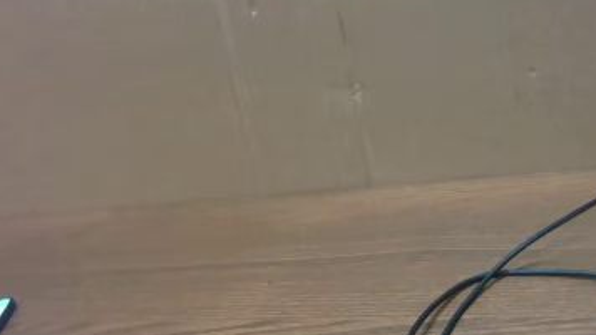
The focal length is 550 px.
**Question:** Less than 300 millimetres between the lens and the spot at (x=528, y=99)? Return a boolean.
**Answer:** false

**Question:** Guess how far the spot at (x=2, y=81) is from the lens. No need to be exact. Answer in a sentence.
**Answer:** In camera coordinates, the spot at (x=2, y=81) has a depth of 787 millimetres.

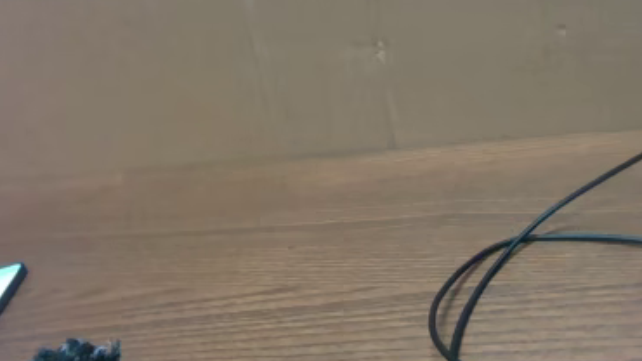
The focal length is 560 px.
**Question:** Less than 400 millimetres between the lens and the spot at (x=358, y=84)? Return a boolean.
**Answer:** false

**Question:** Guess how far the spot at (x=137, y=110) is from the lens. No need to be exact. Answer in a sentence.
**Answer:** In camera coordinates, the spot at (x=137, y=110) has a depth of 758 millimetres.

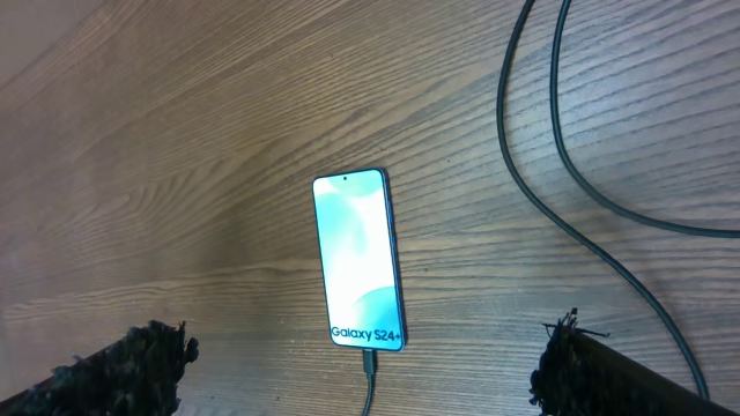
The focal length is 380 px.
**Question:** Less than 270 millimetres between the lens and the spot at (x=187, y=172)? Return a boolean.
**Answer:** false

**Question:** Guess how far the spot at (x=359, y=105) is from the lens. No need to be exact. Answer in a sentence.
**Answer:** In camera coordinates, the spot at (x=359, y=105) has a depth of 330 millimetres.

